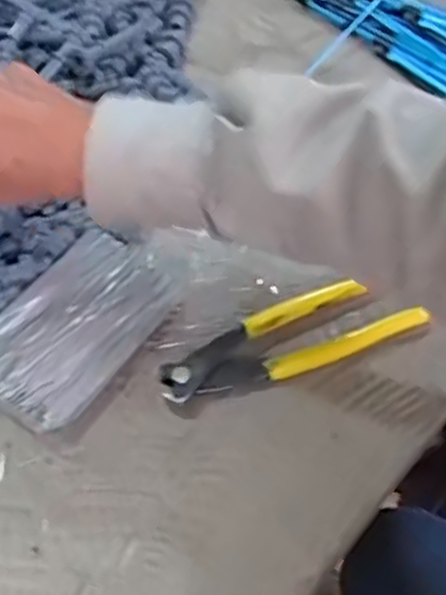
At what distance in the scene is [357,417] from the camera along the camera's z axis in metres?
0.394

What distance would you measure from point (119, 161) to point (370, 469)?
0.680 feet

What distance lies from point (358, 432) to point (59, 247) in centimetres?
22.2

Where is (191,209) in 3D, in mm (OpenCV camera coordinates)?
(-16, -44, 351)

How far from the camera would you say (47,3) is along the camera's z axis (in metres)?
0.591

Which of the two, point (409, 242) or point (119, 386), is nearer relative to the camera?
point (409, 242)

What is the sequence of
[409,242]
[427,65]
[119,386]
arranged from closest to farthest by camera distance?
[409,242] < [119,386] < [427,65]

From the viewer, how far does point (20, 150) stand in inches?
13.32

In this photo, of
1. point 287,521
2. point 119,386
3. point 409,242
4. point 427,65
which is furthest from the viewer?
point 427,65

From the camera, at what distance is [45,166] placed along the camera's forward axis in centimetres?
34.4

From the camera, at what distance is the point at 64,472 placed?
38.4cm

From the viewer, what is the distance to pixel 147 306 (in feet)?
1.458

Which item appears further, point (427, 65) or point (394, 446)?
point (427, 65)

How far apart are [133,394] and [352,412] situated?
0.127 m

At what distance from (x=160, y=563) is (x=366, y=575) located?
0.262 m

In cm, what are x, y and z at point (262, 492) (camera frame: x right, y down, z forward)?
(2.1, 10.3, 37.0)

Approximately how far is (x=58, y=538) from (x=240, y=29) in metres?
0.479

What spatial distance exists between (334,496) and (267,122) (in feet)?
0.635

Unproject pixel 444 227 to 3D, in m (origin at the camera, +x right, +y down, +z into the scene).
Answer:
(0.092, -0.029, 0.298)

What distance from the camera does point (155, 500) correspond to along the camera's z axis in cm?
37.1

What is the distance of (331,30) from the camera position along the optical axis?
0.620m

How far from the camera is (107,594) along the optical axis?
1.122 feet

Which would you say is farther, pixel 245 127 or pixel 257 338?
pixel 257 338
